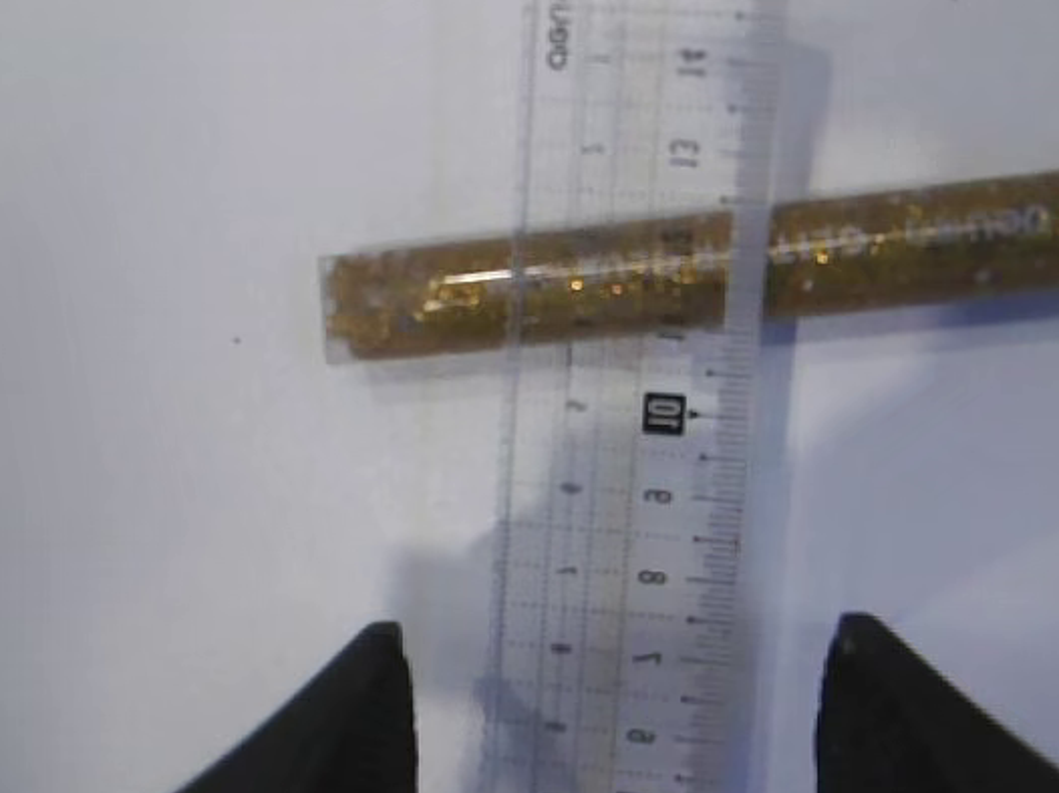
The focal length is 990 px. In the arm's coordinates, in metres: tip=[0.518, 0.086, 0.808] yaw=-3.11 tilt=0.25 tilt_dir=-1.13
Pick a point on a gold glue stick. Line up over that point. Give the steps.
Gold glue stick: at (878, 246)
Where the gripper would land: (611, 645)
Offset right in the image ≈ 0.031 m
Offset up in the image ≈ 0.048 m
Image right, in the arm's axes = (cos(yaw), sin(yaw)) = (cos(-3.11), sin(-3.11)) = (-1.000, -0.032)
Image up, in the arm's axes = (-sin(yaw), cos(yaw)) = (0.032, -1.000)
Move = offset right * image right + offset up * image up = 0.031 * (-1.000, -0.032) + 0.048 * (0.032, -1.000) = (-0.029, -0.049) m
Target = tip + move = (0.518, 0.086) + (-0.029, -0.049) = (0.489, 0.037) m
Distance to move = sqrt((-0.029)^2 + (-0.049)^2) = 0.057 m
Lined up before the move (within 0.02 m)? 0.057 >= 0.02, so no
